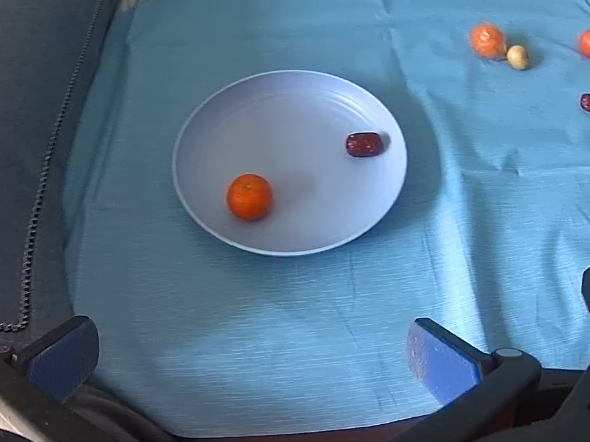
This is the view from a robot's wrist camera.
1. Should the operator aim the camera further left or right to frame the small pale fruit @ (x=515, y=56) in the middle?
right
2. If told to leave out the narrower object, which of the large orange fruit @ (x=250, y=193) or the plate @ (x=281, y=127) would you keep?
the plate
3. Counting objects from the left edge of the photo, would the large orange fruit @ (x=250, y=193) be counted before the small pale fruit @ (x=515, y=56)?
yes
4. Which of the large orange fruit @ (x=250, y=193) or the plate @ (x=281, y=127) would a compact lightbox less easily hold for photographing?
the plate
